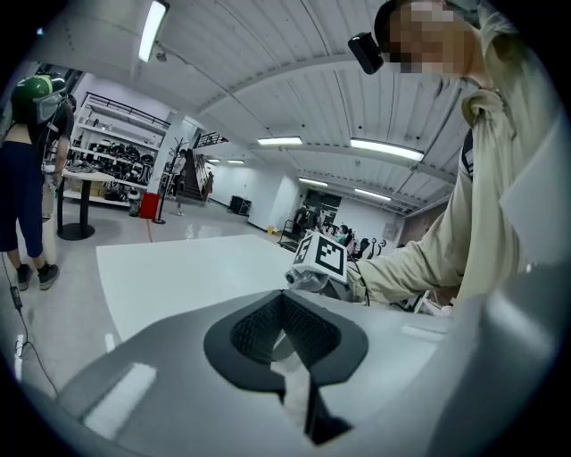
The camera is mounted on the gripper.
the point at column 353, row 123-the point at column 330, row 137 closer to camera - the point at column 353, row 123
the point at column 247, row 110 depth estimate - 2.38 meters
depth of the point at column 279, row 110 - 2.21 meters
